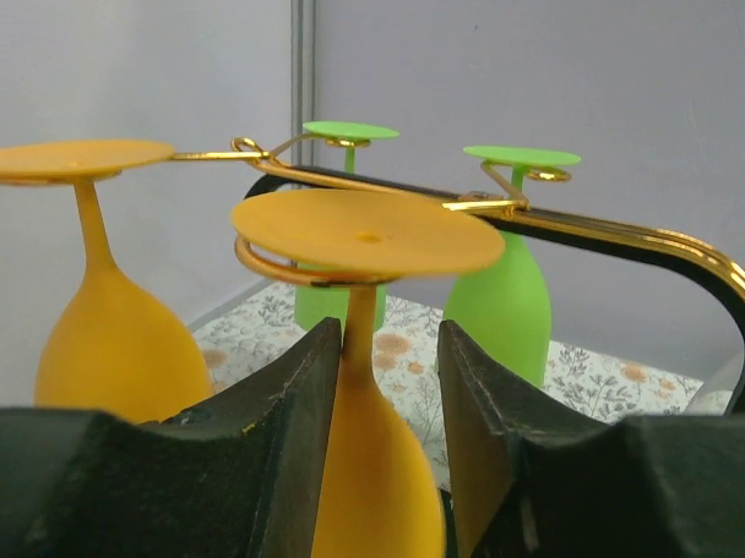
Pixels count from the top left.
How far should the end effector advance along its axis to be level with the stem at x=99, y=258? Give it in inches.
2.3 inches or so.
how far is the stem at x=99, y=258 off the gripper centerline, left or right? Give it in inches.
5.0 inches left to line up with the stem at x=99, y=258.
